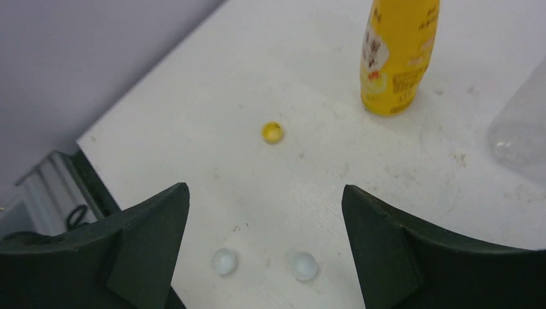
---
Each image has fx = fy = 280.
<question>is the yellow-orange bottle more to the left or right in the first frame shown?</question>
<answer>right</answer>
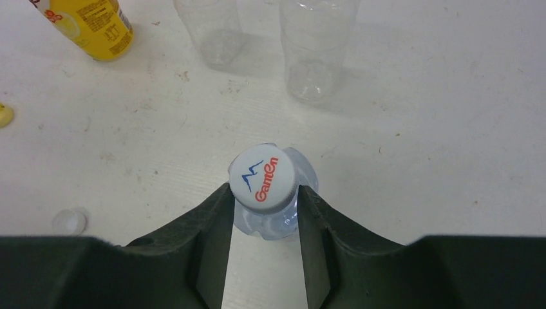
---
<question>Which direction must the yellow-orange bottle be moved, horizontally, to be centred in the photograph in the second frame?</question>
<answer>right</answer>
